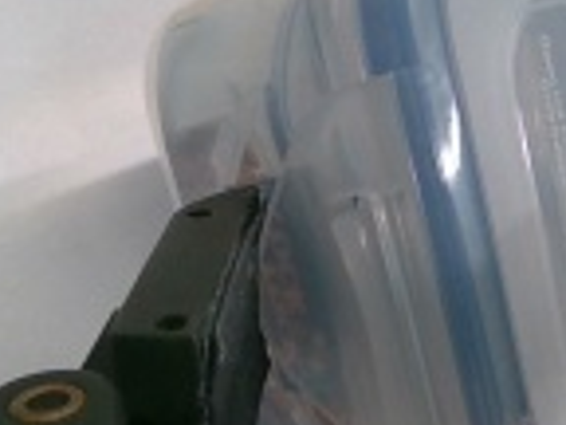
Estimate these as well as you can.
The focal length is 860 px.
the depth at point <13, 175>? (Unit: m) Leave out the unit.
=> 0.135
What's the distance to point <497, 127> from the camera position? (Unit: m) Leave out the unit.
=> 0.098
For this image, determine the depth of point <29, 88>. (Unit: m) Leave out the unit.
=> 0.144
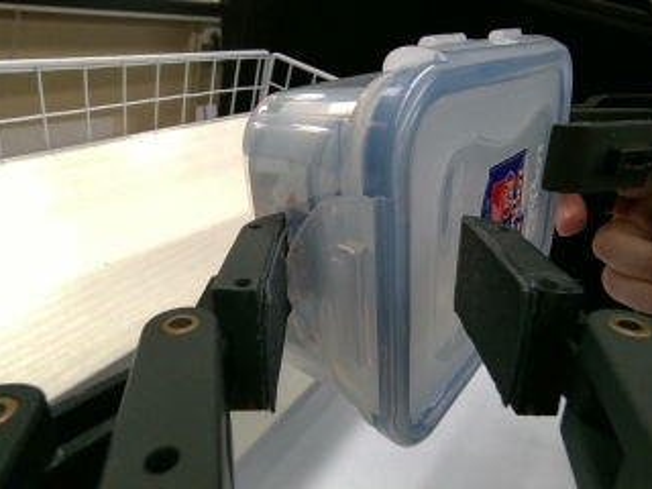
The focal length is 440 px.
the depth at point <528, 125>? (Unit: m) Leave out the unit.
=> 0.148
What's the distance to point <184, 182> from the camera position? (Unit: m) Leave out the unit.
=> 0.275
For this image, determine the depth of point <298, 104>. (Unit: m) Leave out the unit.
=> 0.115
